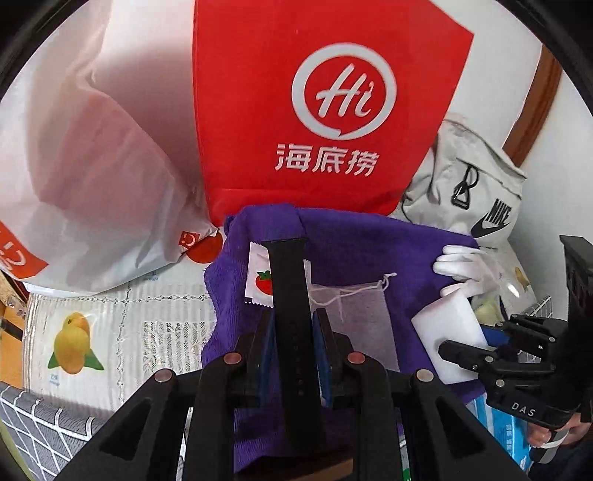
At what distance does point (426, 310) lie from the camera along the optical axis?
0.561 feet

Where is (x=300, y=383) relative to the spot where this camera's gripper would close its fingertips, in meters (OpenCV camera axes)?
(0.004, 0.031, -0.025)

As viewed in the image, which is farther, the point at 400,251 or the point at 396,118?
the point at 400,251

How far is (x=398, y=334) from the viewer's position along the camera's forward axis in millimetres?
194

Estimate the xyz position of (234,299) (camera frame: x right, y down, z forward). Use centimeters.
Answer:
(-4.2, 3.1, 16.1)

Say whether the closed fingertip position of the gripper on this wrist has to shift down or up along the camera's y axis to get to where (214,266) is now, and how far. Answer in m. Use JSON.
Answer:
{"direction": "up", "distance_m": 0.027}

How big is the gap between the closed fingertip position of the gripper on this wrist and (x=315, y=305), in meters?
0.07

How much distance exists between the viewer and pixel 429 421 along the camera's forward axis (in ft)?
0.15

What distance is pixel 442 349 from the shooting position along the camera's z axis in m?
0.15

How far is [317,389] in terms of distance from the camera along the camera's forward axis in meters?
0.10

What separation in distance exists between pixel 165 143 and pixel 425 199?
332 mm

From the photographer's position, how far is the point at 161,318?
0.565 feet

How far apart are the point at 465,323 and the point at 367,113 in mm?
189

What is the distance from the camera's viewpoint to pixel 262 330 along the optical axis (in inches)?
3.87

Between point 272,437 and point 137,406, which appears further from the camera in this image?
point 272,437

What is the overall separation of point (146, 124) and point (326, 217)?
0.24 m

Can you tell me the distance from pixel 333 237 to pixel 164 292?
0.584 feet

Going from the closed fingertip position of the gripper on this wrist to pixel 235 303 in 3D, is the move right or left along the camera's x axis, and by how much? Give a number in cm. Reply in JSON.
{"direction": "left", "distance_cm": 4.1}

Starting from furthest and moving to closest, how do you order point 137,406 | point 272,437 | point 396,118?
point 396,118 → point 272,437 → point 137,406

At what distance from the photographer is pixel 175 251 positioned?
200mm

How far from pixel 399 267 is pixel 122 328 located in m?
0.29

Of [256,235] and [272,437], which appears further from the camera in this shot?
[256,235]

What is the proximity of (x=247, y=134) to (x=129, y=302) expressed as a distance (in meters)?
0.18

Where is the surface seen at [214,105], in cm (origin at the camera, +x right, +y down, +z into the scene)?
(-5.7, -11.0, 13.2)

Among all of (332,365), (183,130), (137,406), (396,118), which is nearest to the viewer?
(137,406)

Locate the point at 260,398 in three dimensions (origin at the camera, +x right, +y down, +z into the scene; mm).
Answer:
(-11, 48, 67)

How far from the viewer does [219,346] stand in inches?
5.46
